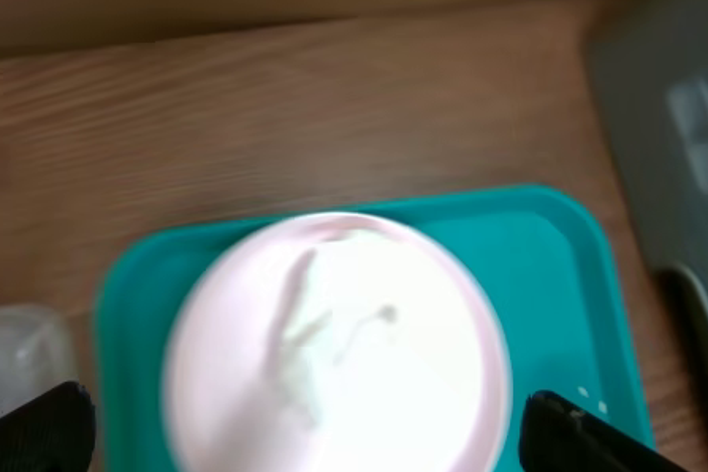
* **the pink bowl @ (224, 330) side relative to gripper (left/right):** left
* **the pink bowl @ (224, 330) depth from viewpoint:** 29.0 centimetres
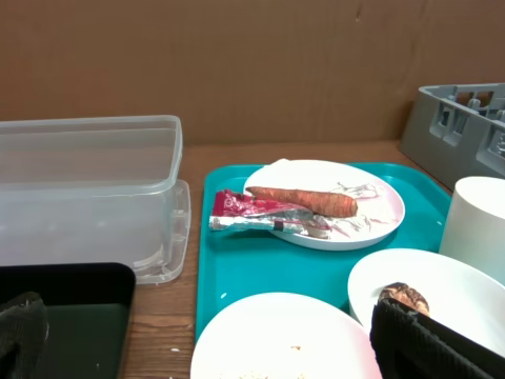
* **the small white bowl @ (475, 305) side relative to gripper (left/right):** right
* **the small white bowl @ (475, 305) depth from viewpoint:** 25.9 centimetres
